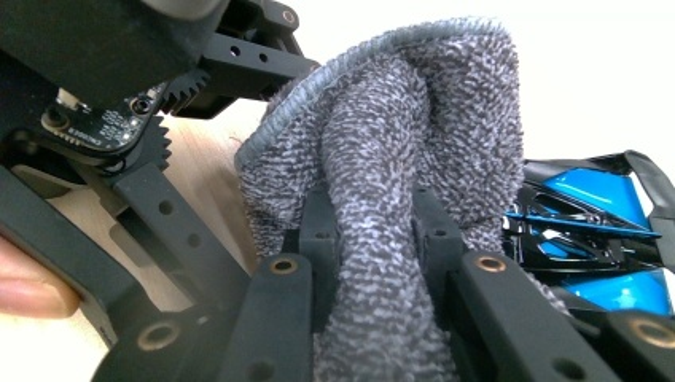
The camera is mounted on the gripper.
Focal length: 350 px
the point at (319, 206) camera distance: 0.08 meters.
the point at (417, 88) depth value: 0.08 meters.
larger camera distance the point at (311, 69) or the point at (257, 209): The point at (311, 69).
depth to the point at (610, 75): 0.19 meters.
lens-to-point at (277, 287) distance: 0.06 meters.
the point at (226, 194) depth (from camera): 0.16 meters.
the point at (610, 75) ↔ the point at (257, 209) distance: 0.22 meters.
